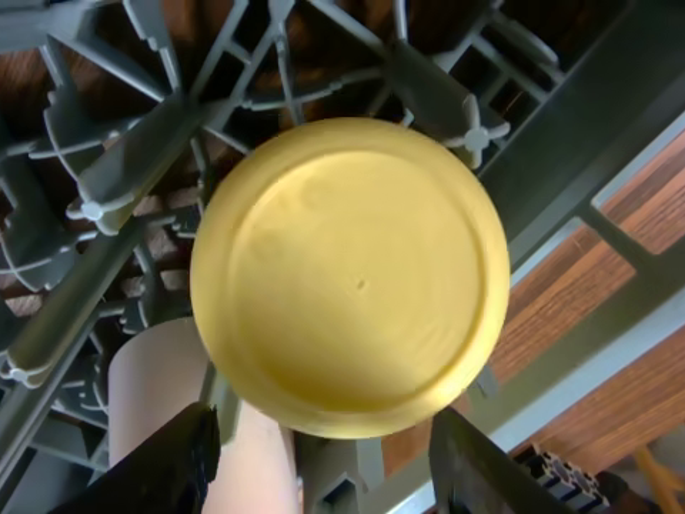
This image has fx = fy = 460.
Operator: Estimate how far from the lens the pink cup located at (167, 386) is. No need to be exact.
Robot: 16 cm
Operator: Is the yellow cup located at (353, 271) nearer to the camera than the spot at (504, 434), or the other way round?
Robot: the yellow cup located at (353, 271)
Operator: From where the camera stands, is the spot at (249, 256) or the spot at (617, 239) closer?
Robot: the spot at (249, 256)
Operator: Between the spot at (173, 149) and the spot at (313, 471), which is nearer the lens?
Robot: the spot at (173, 149)
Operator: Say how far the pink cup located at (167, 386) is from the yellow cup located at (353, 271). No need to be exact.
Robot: 11 cm
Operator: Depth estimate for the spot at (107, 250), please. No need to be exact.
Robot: 16 cm
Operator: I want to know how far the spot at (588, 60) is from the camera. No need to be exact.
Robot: 16 cm
